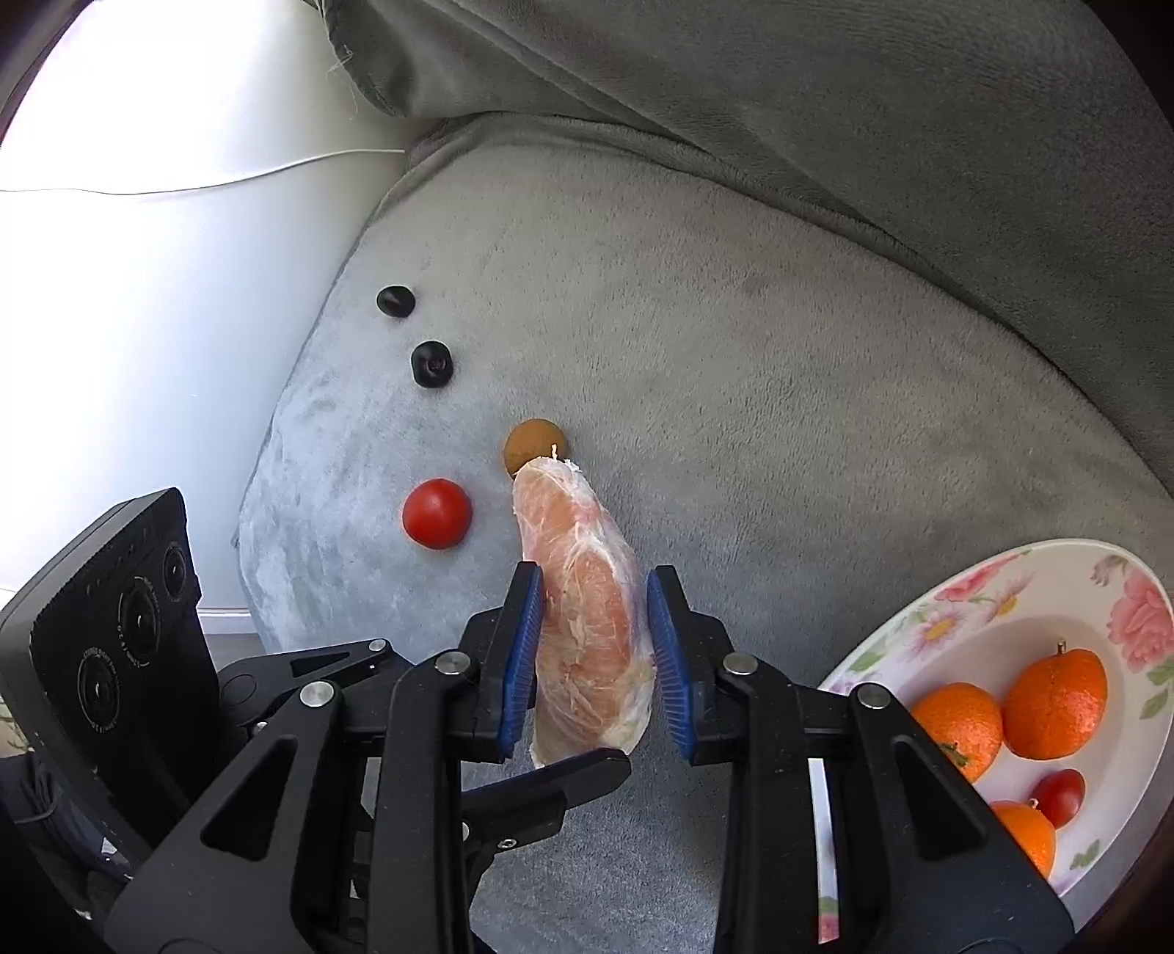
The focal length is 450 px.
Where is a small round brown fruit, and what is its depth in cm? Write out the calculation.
Pixel: (536, 435)
Opposite edges: (503, 454), (563, 433)
Size in pixels = sqrt((563 - 503)^2 + (454 - 433)^2) = 64 px
Actual size: about 2.5 cm
Depth = focal length * actual size / size in pixels = 450 * 2.5 / 64 = 17.6 cm
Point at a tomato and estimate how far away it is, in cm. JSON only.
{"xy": [438, 511], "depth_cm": 19.1}
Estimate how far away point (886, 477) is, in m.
0.126
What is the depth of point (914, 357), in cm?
12.5
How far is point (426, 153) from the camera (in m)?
0.268
